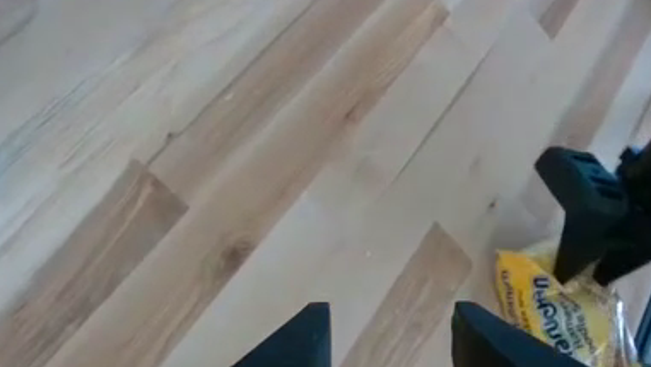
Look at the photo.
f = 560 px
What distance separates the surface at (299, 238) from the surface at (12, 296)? ~15.6 centimeters
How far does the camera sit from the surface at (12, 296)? ~25.7 centimeters
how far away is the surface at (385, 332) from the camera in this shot ~35.7 centimeters
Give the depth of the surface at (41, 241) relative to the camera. ~26.9 centimeters
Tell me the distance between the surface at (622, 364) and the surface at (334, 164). ~29.5 centimeters
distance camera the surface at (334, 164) ~36.6 centimeters
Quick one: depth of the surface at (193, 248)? ~30.6 centimeters
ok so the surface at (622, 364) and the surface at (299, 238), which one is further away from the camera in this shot the surface at (622, 364)
